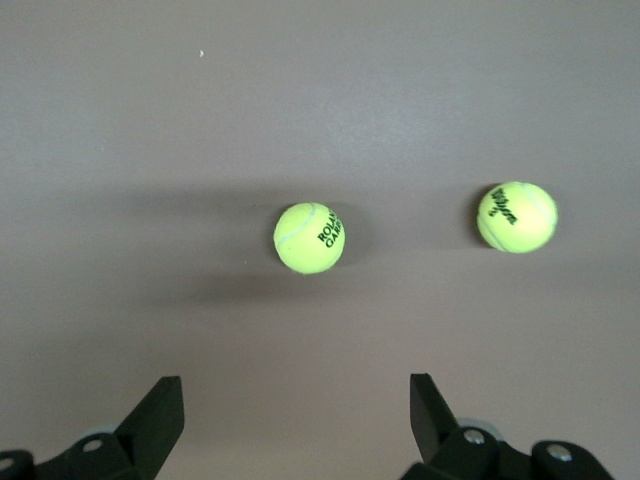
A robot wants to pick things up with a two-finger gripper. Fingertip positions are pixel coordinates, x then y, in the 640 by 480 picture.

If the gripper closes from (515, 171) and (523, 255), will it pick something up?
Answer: Yes

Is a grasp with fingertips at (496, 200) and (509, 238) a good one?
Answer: No

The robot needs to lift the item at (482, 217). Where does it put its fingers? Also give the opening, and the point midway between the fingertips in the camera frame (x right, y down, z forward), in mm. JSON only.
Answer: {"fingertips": [[495, 259], [528, 172]], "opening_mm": 88, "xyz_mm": [182, -24, 371]}

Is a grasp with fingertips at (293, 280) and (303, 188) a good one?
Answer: Yes

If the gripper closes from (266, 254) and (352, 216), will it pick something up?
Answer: Yes

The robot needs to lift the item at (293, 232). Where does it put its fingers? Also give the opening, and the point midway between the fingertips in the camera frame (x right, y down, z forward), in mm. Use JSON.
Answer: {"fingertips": [[264, 231], [354, 241]], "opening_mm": 86, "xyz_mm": [-12, -5, 368]}

